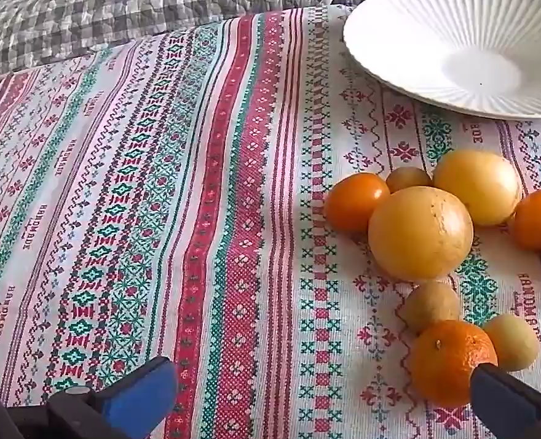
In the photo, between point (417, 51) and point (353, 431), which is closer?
point (353, 431)

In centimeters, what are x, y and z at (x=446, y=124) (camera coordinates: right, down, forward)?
(11.4, -6.4, 28.2)

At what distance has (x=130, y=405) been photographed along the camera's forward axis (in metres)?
0.110

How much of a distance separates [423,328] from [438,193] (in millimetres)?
63

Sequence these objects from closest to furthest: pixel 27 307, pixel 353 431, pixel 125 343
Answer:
pixel 353 431 < pixel 125 343 < pixel 27 307

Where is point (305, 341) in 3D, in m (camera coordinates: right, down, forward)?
(0.016, 0.057, 0.210)

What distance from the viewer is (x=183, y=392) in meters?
0.208

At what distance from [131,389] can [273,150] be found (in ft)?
0.667

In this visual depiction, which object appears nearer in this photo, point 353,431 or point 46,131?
point 353,431

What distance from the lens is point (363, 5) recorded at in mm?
346

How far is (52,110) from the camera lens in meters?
0.411

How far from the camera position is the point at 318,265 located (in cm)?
23.7

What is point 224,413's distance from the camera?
0.197 m

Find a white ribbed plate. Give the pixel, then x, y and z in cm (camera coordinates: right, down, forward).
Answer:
(522, 40), at (20.7, -15.8, 32.4)

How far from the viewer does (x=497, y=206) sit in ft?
0.698

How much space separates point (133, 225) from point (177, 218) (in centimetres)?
3.1

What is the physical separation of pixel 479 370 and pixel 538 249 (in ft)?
0.414

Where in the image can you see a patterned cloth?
(152, 218)

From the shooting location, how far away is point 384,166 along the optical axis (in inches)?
11.02
